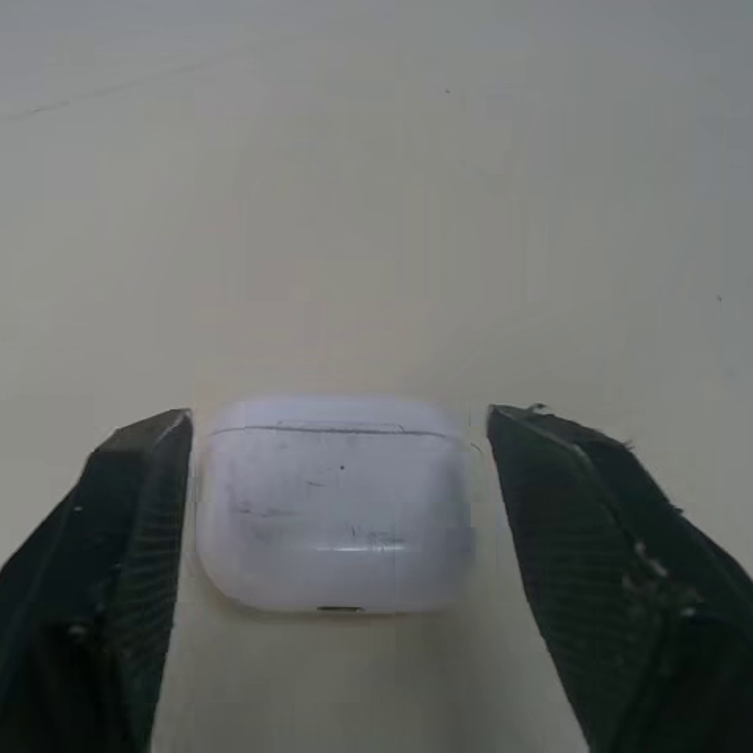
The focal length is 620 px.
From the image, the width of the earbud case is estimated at 4.7 cm.
